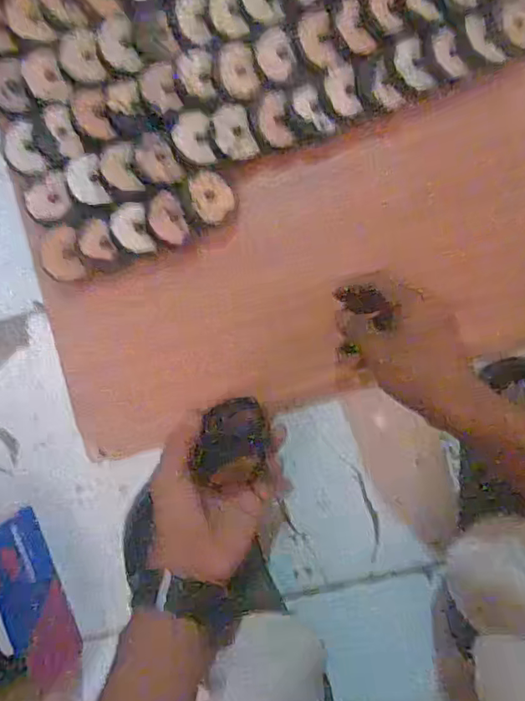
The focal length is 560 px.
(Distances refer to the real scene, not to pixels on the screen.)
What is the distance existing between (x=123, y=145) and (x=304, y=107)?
0.16 meters

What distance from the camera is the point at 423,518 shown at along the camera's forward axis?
0.51 m

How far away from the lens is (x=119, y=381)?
1.674 feet

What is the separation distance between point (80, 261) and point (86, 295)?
0.101 feet

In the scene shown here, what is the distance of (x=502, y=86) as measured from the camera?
1.602 feet

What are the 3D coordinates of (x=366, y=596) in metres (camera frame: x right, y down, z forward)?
(0.093, 0.220, 0.507)

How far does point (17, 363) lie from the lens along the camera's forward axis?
1.713 ft

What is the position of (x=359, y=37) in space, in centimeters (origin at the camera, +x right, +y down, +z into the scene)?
(8.3, -26.9, 48.2)

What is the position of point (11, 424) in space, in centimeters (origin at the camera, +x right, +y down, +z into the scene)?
(-23.5, 6.9, 52.0)

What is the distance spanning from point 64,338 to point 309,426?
0.24 metres

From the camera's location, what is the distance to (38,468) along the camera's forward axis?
516 millimetres

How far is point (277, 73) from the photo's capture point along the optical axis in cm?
48.6

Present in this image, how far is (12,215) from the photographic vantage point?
1.683 ft

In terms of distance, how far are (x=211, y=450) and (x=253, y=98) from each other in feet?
1.00

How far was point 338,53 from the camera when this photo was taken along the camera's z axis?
0.48m

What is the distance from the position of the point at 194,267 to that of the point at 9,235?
0.592ft

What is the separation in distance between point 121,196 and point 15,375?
0.641 feet

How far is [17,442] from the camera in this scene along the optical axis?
0.52 m
